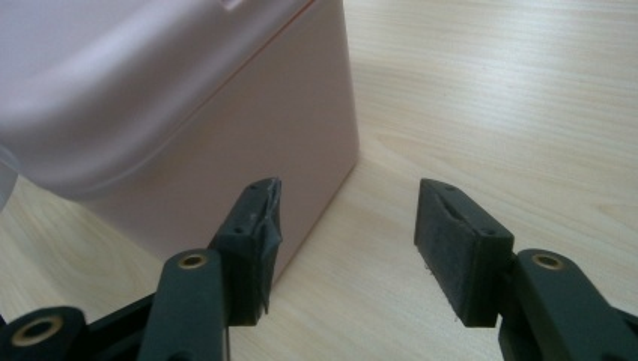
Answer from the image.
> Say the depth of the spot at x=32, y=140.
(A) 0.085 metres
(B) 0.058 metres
A
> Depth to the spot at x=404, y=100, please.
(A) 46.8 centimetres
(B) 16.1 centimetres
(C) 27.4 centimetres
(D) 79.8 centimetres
C
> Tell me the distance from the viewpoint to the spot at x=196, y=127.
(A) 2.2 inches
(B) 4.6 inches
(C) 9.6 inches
B
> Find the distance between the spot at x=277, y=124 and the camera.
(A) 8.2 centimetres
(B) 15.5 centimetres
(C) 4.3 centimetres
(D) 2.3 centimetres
B
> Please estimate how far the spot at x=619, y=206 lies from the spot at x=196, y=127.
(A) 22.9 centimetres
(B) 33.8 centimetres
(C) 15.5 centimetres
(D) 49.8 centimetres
A
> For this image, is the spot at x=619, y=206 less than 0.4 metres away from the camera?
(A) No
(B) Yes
B
